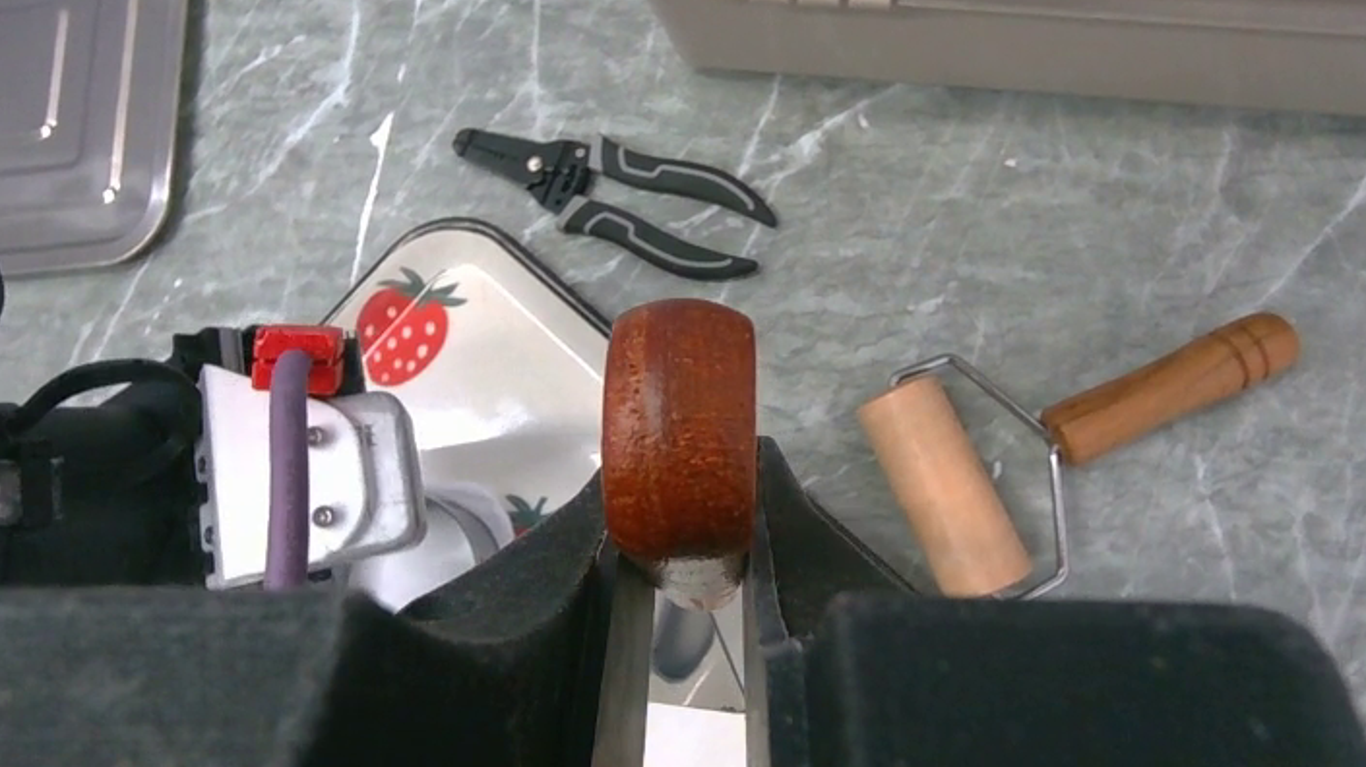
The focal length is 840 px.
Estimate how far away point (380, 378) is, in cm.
42.9
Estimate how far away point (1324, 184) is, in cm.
40.3
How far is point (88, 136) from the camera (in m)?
0.479
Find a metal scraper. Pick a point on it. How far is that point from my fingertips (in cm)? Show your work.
Where the fingertips would meet: at (703, 452), depth ≈ 14.9 cm
Metal scraper: at (679, 409), depth ≈ 9.0 cm
Forward = object depth - fingertip depth = 9.0 - 14.9 = -5.9 cm
Right of the fingertips ≈ 0.0 cm
Down from the fingertips ≈ -1.2 cm
Total distance = √(forward² + right² + down²) = √((-5.9)² + 0.0² + (-1.2)²) = 6.0 cm
